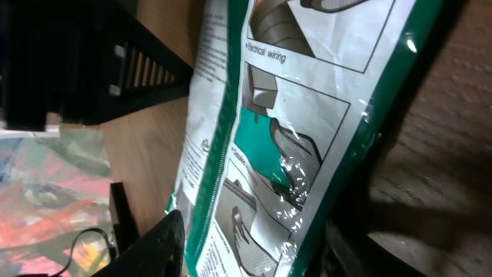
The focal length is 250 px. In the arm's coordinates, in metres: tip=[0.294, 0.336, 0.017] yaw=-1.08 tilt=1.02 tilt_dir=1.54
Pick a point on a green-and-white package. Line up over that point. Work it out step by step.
Green-and-white package: pixel (304, 62)
Where the gripper would land: (274, 221)
Gap right in the image: about 0.017 m
Gap up in the image: about 0.062 m
Image right, in the arm's axes = (cos(yaw), sin(yaw)) = (cos(-1.08), sin(-1.08)) = (0.471, -0.882)
Image up, in the arm's axes = (-sin(yaw), cos(yaw)) = (0.882, 0.471)
Move = gap right * image right + gap up * image up = 0.017 * (0.471, -0.882) + 0.062 * (0.882, 0.471) = (0.063, 0.014) m
Target = tip + move = (0.294, 0.336) + (0.063, 0.014) = (0.357, 0.350) m
Distance to move = sqrt(0.063^2 + 0.014^2) = 0.065 m
Already lined up (within 0.02 m)? 0.065 >= 0.02, so no
